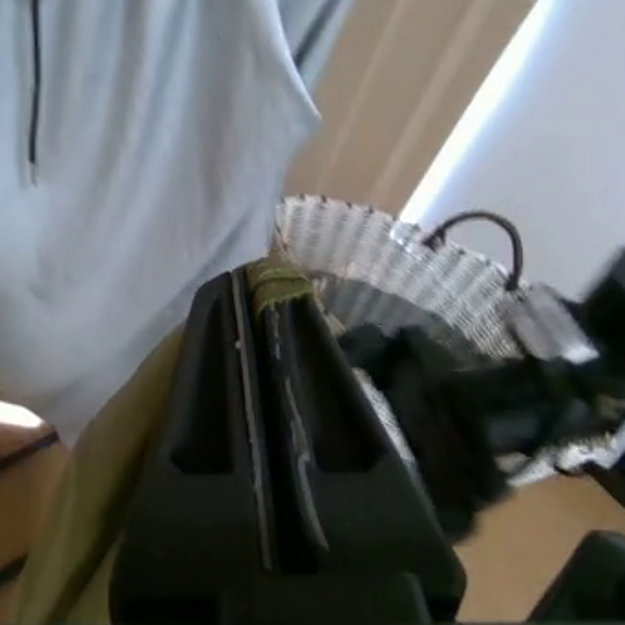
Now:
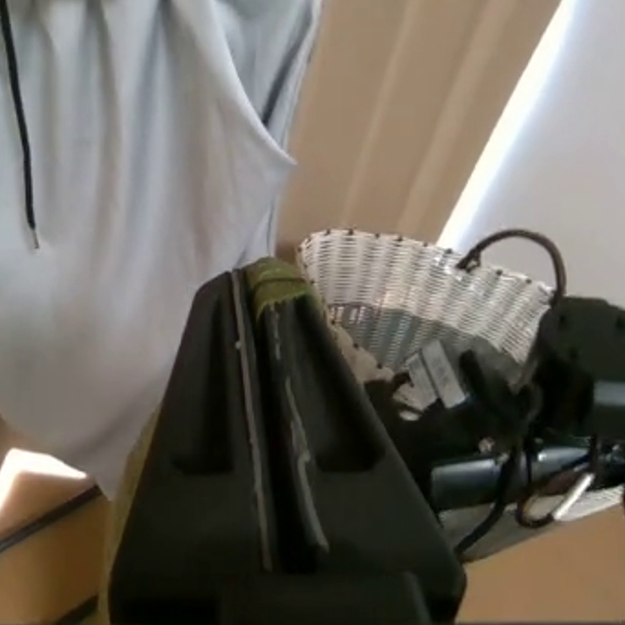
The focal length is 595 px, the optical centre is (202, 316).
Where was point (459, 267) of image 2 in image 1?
[424, 244]
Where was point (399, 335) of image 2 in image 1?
[359, 305]
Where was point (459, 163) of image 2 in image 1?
[429, 141]
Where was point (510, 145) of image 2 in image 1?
[480, 128]
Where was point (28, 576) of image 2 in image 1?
out of view
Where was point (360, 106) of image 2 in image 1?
[346, 73]
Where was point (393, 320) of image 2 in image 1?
[355, 291]
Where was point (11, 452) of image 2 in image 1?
out of view
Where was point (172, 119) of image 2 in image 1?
[197, 62]
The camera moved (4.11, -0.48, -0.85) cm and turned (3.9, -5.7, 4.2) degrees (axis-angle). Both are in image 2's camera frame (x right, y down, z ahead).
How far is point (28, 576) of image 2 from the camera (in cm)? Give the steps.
Same point in image 1: out of view, so can't triangulate
Depth ≈ 94.8 cm
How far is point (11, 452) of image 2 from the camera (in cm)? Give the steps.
Same point in image 1: out of view, so can't triangulate
Depth ≈ 99.7 cm
